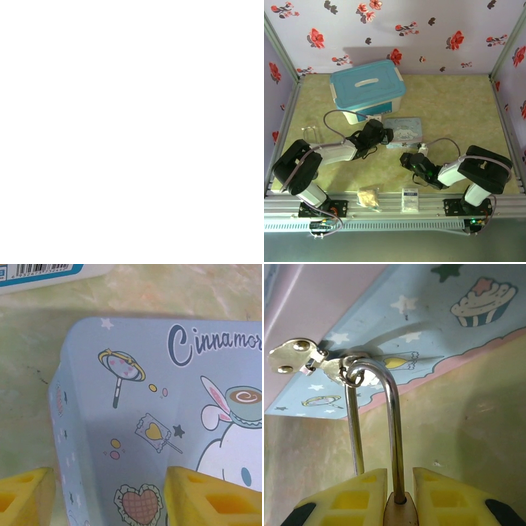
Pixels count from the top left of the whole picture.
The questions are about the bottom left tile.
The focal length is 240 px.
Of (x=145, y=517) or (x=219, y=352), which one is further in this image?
(x=219, y=352)

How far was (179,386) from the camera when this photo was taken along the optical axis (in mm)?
112

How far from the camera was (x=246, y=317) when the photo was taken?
0.30 metres

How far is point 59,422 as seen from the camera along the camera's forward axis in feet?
0.45

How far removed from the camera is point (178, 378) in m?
0.11

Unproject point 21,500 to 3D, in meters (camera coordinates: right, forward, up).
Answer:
(-0.030, 0.064, -0.029)

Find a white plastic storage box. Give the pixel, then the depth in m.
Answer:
(2, 267), 0.133 m

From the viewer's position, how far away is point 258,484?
0.12 metres

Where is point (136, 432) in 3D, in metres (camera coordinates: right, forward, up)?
(0.002, 0.096, -0.015)

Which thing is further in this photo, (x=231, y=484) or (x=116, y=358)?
(x=116, y=358)

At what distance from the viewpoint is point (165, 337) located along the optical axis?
117 millimetres

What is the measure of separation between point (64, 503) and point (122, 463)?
3.00 inches

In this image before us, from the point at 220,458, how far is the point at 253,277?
1.031 ft

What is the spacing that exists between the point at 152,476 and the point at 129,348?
5.4 cm

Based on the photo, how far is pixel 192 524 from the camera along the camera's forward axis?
6.9 cm

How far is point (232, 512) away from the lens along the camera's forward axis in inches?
2.96

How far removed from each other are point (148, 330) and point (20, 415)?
0.10m

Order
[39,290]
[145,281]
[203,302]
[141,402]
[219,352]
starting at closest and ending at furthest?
[141,402], [219,352], [39,290], [145,281], [203,302]
